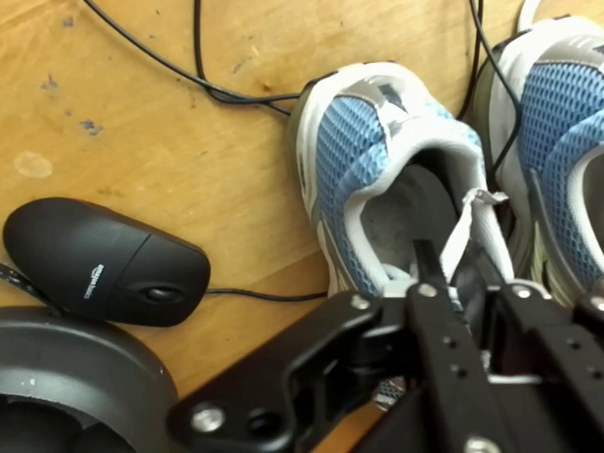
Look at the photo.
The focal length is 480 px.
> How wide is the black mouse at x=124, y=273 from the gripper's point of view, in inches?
2.3in.
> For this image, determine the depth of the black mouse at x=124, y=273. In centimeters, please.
25.2cm.
